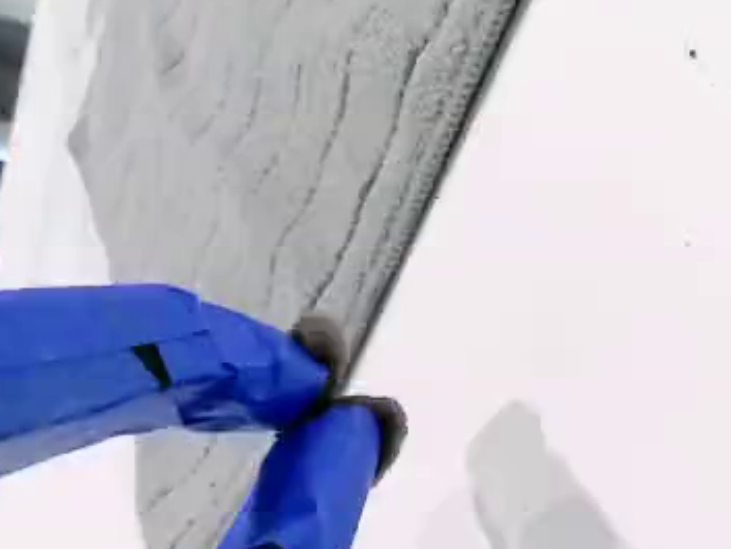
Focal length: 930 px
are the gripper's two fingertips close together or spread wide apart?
they're close together, pinching at the edge of the cloth.

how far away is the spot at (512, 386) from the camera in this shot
140 mm

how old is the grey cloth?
can't tell from the photo

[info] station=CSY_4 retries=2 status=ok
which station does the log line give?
CSY_4

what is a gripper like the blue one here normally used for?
it's used for grabbing and holding things so they can be moved.

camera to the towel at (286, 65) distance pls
229 mm

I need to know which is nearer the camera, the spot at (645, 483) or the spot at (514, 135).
The spot at (645, 483)

